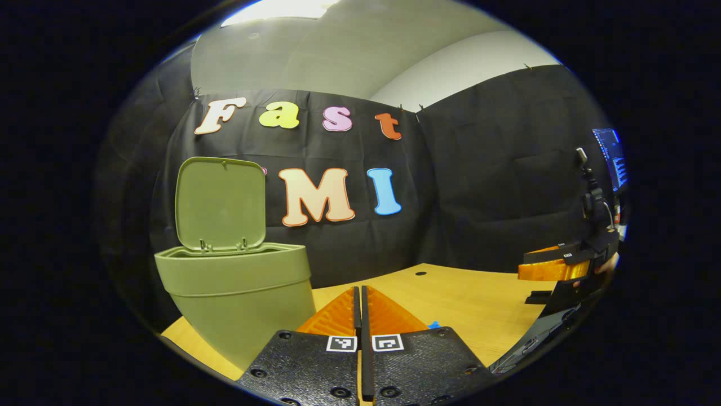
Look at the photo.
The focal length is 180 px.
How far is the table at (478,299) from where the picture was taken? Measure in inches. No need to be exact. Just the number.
14
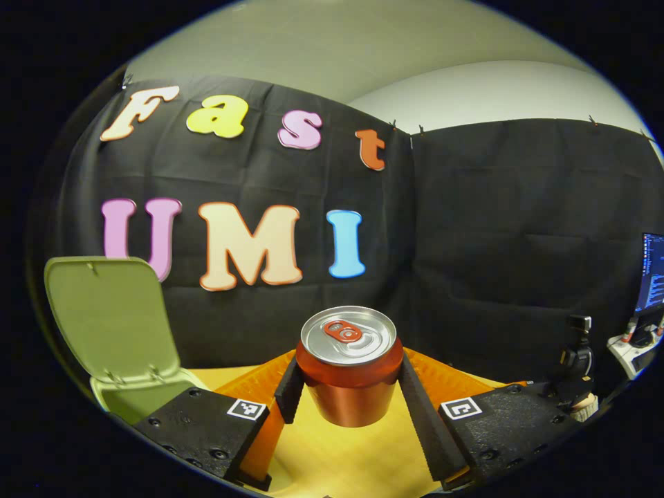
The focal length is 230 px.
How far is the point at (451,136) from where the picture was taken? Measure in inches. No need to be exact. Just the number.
35
